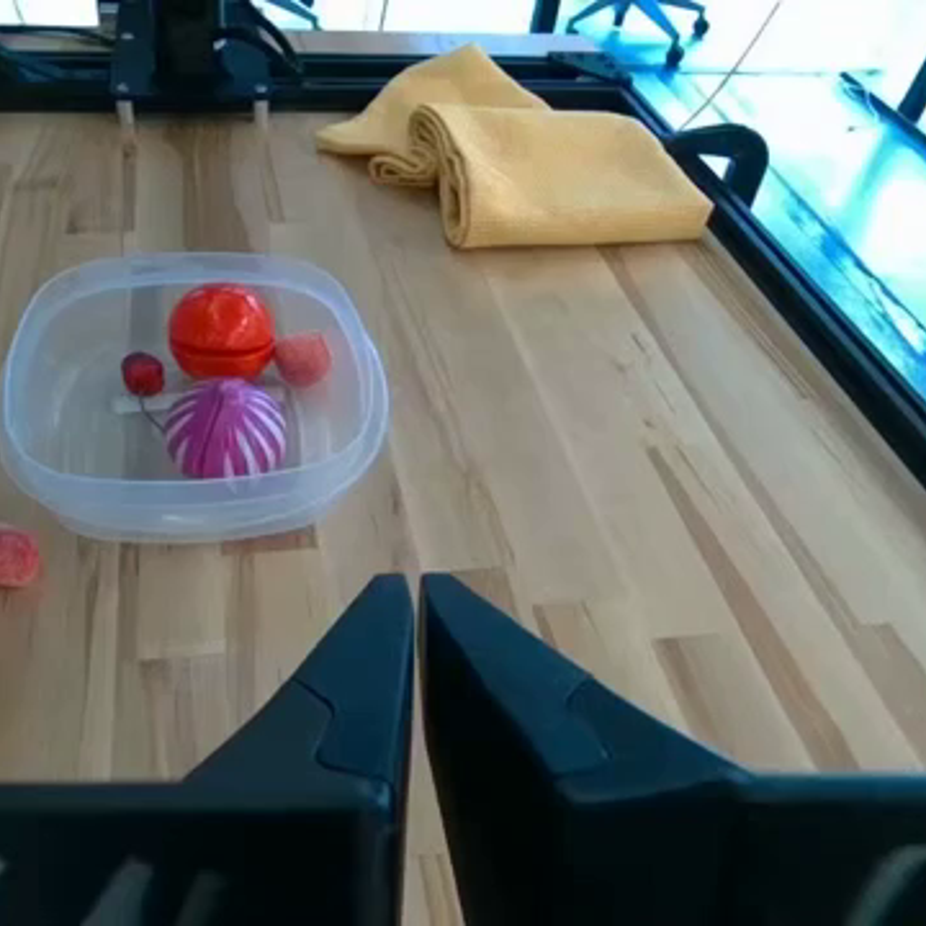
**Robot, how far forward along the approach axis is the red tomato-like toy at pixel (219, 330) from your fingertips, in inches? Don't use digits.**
Thirteen inches.

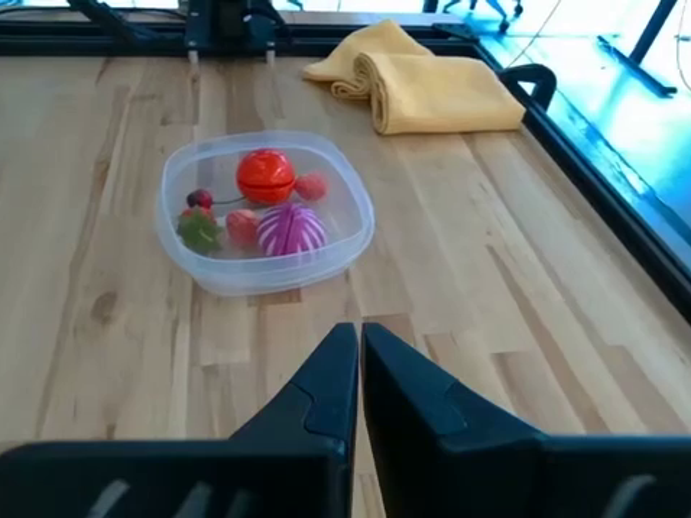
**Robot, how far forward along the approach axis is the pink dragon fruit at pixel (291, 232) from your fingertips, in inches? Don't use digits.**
Eleven inches.

